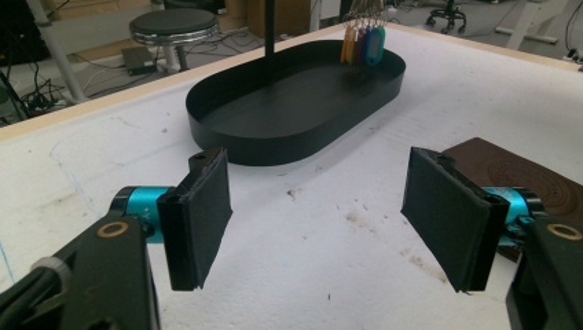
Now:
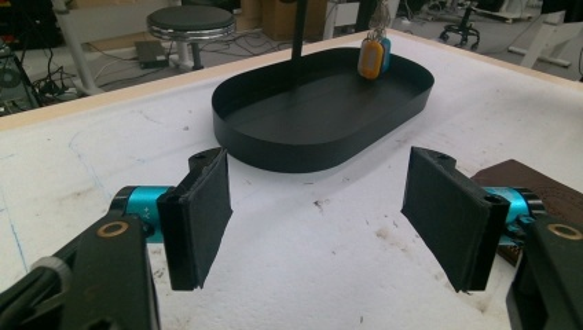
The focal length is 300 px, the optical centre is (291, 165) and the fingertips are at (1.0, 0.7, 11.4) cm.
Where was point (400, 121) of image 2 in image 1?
[374, 108]
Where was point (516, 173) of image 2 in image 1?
[481, 151]
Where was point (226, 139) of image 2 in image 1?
[202, 138]
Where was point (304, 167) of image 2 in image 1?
[278, 159]
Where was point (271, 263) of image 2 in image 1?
[246, 252]
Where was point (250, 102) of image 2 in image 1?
[227, 100]
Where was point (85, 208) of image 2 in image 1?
[67, 213]
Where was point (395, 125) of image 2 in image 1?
[369, 113]
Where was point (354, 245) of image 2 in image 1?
[324, 229]
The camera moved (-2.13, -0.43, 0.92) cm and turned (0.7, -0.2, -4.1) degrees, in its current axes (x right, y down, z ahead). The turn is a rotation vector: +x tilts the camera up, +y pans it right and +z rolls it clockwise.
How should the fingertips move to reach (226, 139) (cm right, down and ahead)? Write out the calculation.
Match in image 1: (202, 138)
Lens distortion: small
Without the rotation = (202, 138) rotated by (-0.7, 0.2, 4.1) degrees = (205, 135)
Shift in x = 205 - 226 = -21 px
Pixels from centre = 205 - 291 = -86 px
Depth = (focal length * move right - pixels from centre * move ahead) / shift = (300 * (-2.13) - (-86) * 0.92) / (-21) = (-639 - (-79.12)) / (-21) = -559.88 / (-21) = 26.7 cm
Right of the camera = (x - centre x) * depth / focal length = (226 - 291) * 26.7 / 300 = -5.8 cm
Down from the camera = (y - centre y) * depth / focal length = (139 - 165) * 26.7 / 300 = -2.3 cm
Offset = (right, down, depth) - fingertips = (-5.8, -2.3, 26.7) - (1.0, 0.7, 11.4) = (-6.8, -3.0, 15.3) cm
Between the fingers? no
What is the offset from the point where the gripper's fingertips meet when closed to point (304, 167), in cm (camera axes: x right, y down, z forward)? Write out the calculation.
Match in image 1: (278, 159)
Lens distortion: small
Without the rotation = (278, 159) rotated by (-0.7, 0.2, 4.1) degrees = (279, 162)
Shift in x = 279 - 304 = -25 px
Pixels from centre = 279 - 291 = -12 px
Depth = (focal length * move right - pixels from centre * move ahead) / shift = (300 * (-2.13) - (-12) * 0.92) / (-25) = (-639 - (-11.04)) / (-25) = -627.96 / (-25) = 25.1 cm
Right of the camera = (x - centre x) * depth / focal length = (304 - 291) * 25.1 / 300 = 1.1 cm
Down from the camera = (y - centre y) * depth / focal length = (167 - 165) * 25.1 / 300 = 0.2 cm
Offset = (right, down, depth) - fingertips = (1.1, 0.2, 25.1) - (1.0, 0.7, 11.4) = (0.1, -0.5, 13.7) cm
Between the fingers? no
